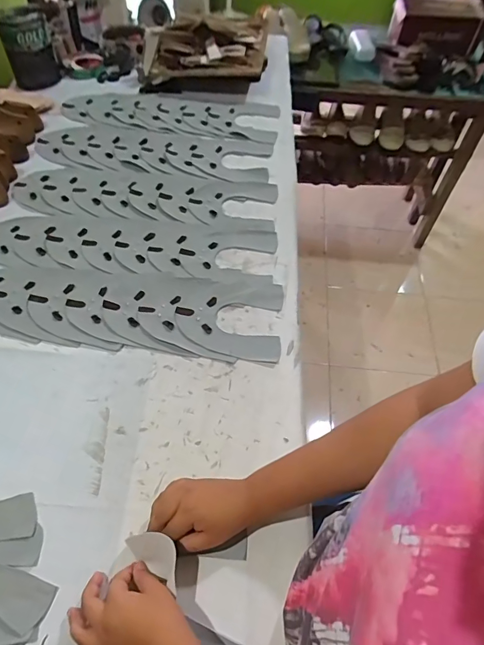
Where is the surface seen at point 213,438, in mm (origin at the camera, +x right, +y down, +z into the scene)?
(-38, 156, 516)

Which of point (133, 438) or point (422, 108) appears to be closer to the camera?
point (133, 438)

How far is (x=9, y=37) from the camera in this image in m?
1.029

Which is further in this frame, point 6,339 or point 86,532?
point 6,339

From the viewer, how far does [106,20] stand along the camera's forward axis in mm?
1251

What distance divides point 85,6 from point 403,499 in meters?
1.401

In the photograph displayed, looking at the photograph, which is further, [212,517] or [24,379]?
[24,379]

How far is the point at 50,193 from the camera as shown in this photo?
2.741 ft

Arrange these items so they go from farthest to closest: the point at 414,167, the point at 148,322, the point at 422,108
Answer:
the point at 414,167 > the point at 422,108 > the point at 148,322

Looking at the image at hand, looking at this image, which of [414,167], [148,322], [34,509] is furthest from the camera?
[414,167]

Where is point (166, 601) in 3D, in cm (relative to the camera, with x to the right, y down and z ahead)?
(-7.3, 27.0, 34.8)

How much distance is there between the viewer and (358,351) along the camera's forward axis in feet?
5.297

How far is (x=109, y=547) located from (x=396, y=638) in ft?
1.189

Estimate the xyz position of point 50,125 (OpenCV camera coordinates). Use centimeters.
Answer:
(-43.3, -42.3, 98.9)

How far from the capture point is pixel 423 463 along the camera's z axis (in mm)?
205

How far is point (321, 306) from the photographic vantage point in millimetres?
1752

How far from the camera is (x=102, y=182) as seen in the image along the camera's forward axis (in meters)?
0.860

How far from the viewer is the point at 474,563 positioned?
156 mm

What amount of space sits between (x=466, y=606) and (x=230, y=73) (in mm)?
1160

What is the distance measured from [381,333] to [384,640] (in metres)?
1.599

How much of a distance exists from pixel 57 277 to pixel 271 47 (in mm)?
956

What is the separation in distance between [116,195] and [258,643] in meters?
0.785

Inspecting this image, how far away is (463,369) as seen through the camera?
0.372 meters
